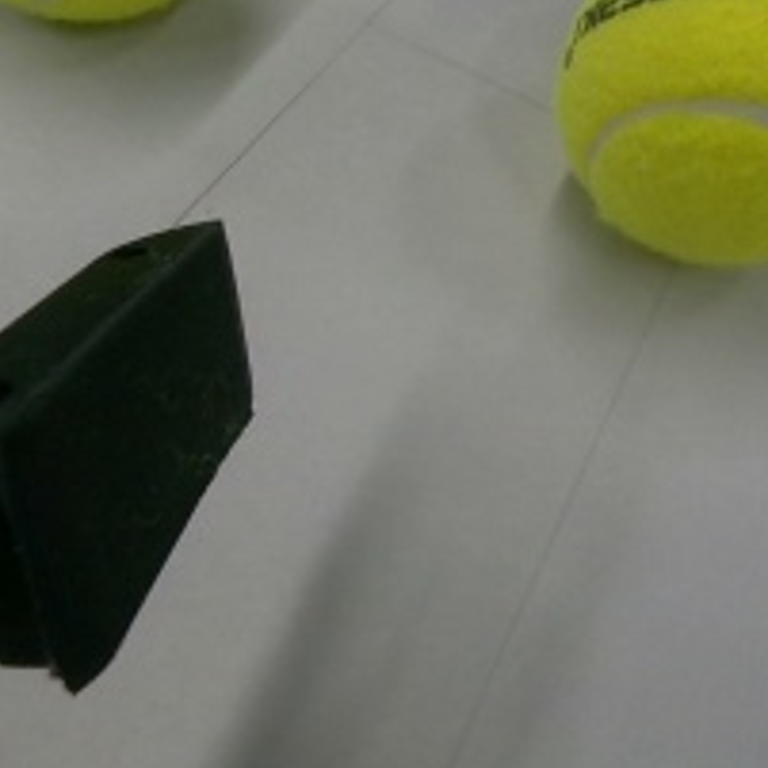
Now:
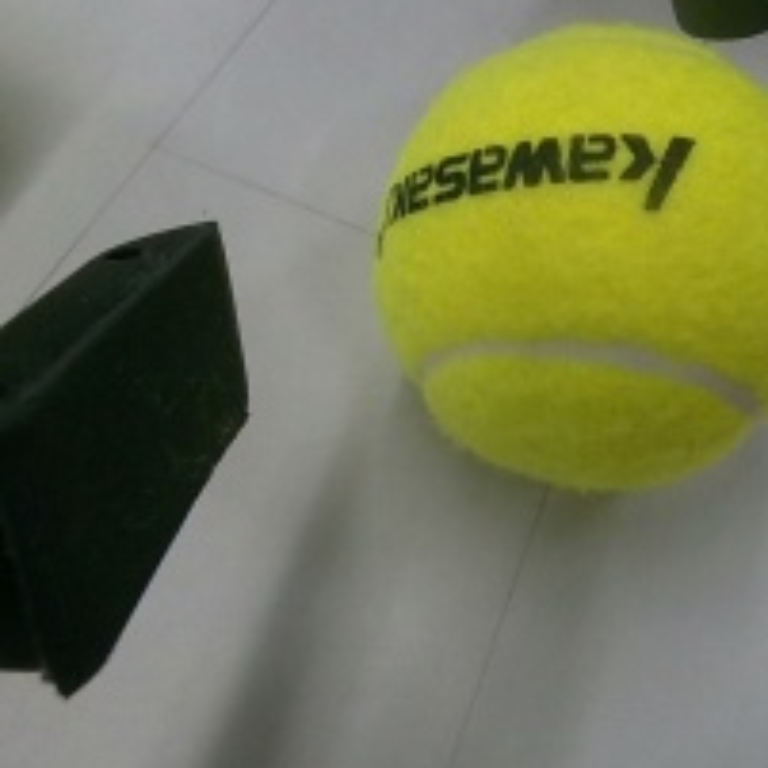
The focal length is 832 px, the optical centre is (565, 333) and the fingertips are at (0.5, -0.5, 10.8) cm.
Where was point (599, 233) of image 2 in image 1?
[744, 21]
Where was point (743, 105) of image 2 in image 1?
out of view
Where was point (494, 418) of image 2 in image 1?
[652, 168]
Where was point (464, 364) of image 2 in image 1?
[633, 126]
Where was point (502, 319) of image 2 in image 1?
[669, 82]
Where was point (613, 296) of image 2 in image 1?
[751, 64]
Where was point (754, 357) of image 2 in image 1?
out of view
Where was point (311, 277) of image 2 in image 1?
[484, 122]
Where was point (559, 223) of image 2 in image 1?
[716, 14]
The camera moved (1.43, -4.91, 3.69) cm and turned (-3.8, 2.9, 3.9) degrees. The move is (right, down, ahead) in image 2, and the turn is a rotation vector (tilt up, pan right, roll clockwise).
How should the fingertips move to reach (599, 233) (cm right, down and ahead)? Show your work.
Same point in image 1: (744, 21)
Lens distortion: small
Without the rotation = (744, 21) rotated by (3.8, -2.9, -3.9) degrees = (681, -51)
Shift in y = -51 − 233 = -284 px
Pixels from centre = -51 − 333 = -384 px
Depth = (focal length × move down − pixels from centre × move ahead) / shift = (832 × (-4.91) − (-384) × 3.69) / (-284) = (-4085.12 − (-1416.96)) / (-284) = -2668.16 / (-284) = 9.4 cm
Right of the camera = (x − centre x) × depth / focal length = (599 − 565) × 9.4 / 832 = 0.4 cm
Down from the camera = (y − centre y) × depth / focal length = (233 − 333) × 9.4 / 832 = -1.1 cm
Offset = (right, down, depth) − fingertips = (0.4, -1.1, 9.4) − (0.5, -0.5, 10.8) = (-0.1, -0.6, -1.4) cm
Between the fingers? maybe
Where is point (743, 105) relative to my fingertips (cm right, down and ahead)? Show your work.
Same point in image 1: out of view, so can't triangulate
Estimated depth ≈ 10.3 cm
Right of the camera = (x − centre x) × depth / focal length = (743 − 565) × 10.3 / 832 = 2.2 cm
Down from the camera = (y − centre y) × depth / focal length = (105 − 333) × 10.3 / 832 = -2.8 cm
Offset = (right, down, depth) − fingertips = (2.2, -2.8, 10.3) − (0.5, -0.5, 10.8) = (1.7, -2.3, -0.5) cm
Between the fingers? no
